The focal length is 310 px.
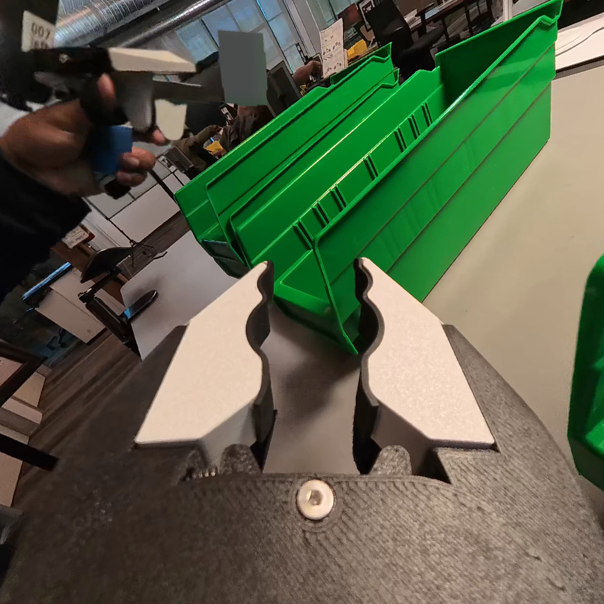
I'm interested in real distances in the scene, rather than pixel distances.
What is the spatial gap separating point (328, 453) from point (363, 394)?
123 millimetres

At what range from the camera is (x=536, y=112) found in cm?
23.2

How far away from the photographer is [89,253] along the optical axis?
99.84 inches

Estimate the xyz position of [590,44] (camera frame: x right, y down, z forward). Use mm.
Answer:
(354, -314, 342)

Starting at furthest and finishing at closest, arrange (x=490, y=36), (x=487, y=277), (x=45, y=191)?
(x=45, y=191) → (x=490, y=36) → (x=487, y=277)

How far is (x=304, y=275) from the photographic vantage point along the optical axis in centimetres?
25.3

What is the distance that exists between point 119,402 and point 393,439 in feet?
0.205

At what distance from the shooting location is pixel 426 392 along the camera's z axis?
0.073 meters

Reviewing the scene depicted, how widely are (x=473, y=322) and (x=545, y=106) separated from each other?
0.683 feet

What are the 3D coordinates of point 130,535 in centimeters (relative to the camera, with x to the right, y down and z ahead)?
(-2.5, 3.5, 4.9)

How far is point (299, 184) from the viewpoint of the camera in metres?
0.241

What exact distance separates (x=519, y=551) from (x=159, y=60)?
0.341 metres

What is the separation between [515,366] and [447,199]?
110mm

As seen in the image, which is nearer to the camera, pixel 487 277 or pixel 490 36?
pixel 487 277

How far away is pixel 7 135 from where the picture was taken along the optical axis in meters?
0.275

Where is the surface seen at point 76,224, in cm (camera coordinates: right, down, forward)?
(-24.1, -8.4, 33.9)

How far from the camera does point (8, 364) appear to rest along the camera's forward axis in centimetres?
60.1

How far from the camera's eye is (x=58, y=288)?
3399mm

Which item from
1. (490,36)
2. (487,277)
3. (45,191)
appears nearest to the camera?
(487,277)

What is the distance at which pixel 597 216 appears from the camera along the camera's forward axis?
18.5cm

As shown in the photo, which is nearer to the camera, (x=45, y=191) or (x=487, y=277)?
(x=487, y=277)

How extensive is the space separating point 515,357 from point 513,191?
0.540ft
